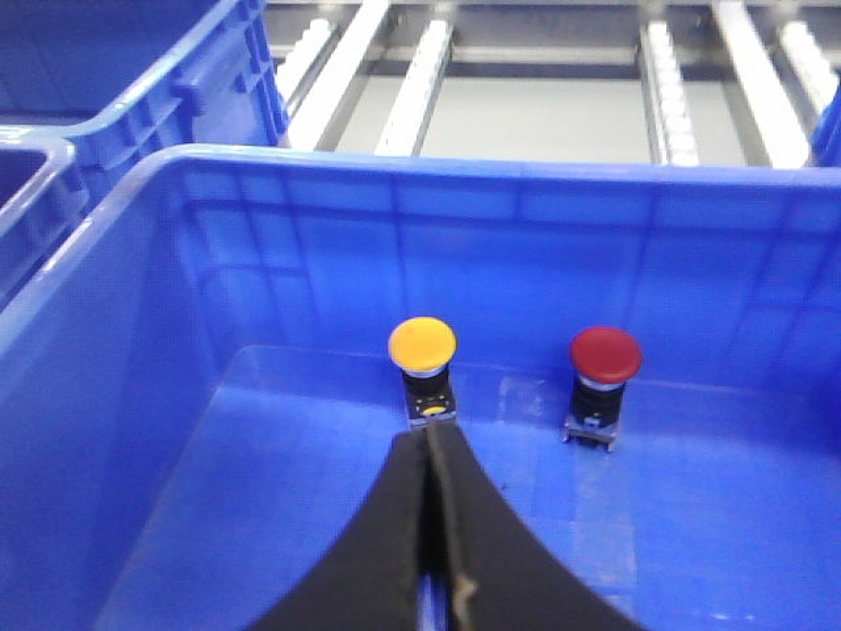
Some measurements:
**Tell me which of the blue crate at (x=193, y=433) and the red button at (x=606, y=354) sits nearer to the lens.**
The red button is closer to the camera.

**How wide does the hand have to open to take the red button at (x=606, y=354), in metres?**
roughly 0.04 metres

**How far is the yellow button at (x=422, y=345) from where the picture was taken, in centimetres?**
Somewhere near 35 centimetres.

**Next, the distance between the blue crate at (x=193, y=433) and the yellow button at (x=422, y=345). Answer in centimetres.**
I'd say 16 centimetres.

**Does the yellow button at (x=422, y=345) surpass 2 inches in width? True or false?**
false

